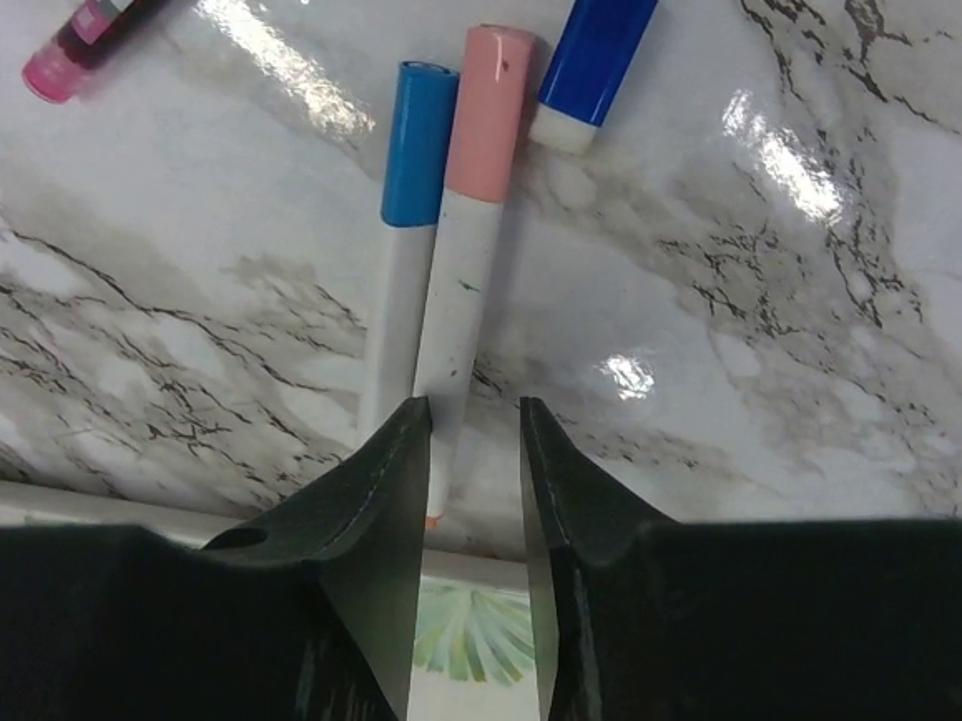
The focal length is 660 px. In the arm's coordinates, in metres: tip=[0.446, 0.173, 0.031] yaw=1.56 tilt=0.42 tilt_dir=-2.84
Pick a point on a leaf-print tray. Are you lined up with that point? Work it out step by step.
Leaf-print tray: at (472, 662)
Where the gripper would land: (483, 381)
Error right in the picture ≈ -0.005 m
Error up in the picture ≈ -0.102 m
Picture right, in the arm's axes = (cos(yaw), sin(yaw)) = (cos(1.56), sin(1.56)) = (0.011, 1.000)
Picture up, in the arm's axes = (-sin(yaw), cos(yaw)) = (-1.000, 0.011)
Move = error right × picture right + error up × picture up = -0.005 × (0.011, 1.000) + (-0.102) × (-1.000, 0.011) = (0.102, -0.006) m
Target = tip + move = (0.446, 0.173) + (0.102, -0.006) = (0.548, 0.167) m
Length of the move = √(0.102² + (-0.006)²) = 0.102 m
Lined up (within 0.02 m)? 0.102 ≥ 0.02, so no
